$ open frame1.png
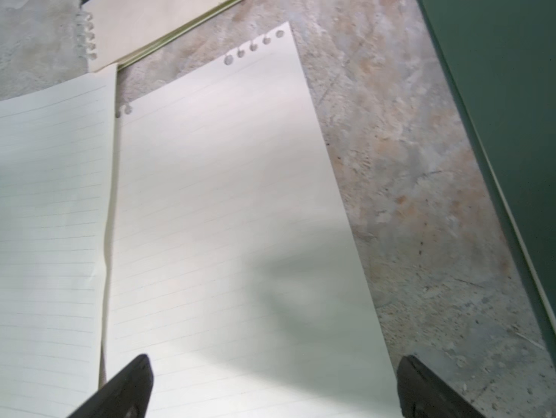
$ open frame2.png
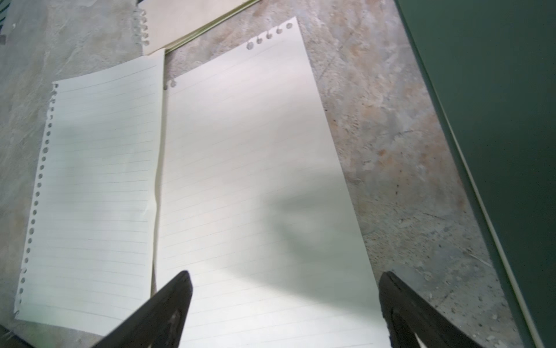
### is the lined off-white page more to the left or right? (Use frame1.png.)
left

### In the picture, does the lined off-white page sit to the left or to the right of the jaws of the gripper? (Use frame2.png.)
left

